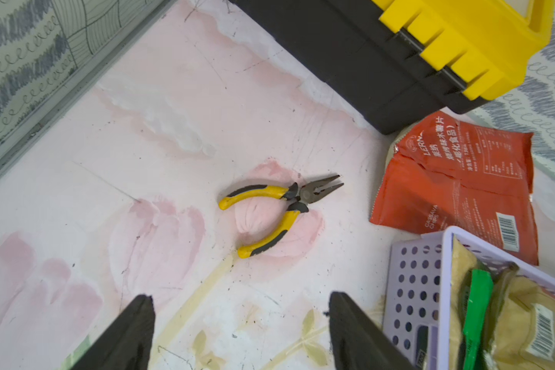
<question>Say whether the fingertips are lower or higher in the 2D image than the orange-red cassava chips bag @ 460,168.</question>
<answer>lower</answer>
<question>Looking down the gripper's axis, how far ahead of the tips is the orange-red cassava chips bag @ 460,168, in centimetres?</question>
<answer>~27.7 cm</answer>
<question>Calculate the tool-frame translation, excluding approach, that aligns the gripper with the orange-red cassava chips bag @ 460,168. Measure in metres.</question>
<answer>0.327 m to the right, 0.095 m down</answer>
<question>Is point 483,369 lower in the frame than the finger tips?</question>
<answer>yes</answer>
